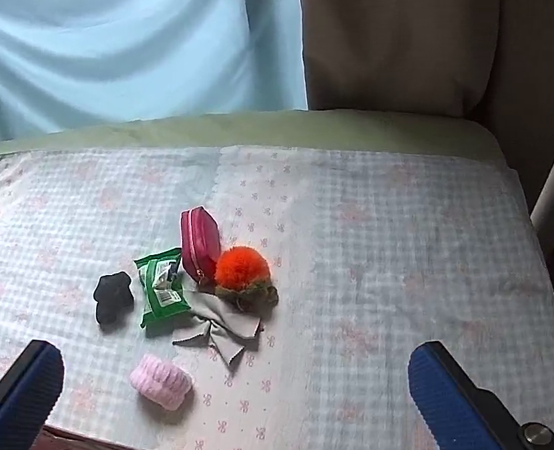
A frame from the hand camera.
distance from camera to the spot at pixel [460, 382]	9 cm
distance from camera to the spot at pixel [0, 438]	7 cm
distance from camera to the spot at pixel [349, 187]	67 cm
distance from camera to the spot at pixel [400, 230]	60 cm
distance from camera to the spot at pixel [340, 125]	78 cm
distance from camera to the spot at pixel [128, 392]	48 cm
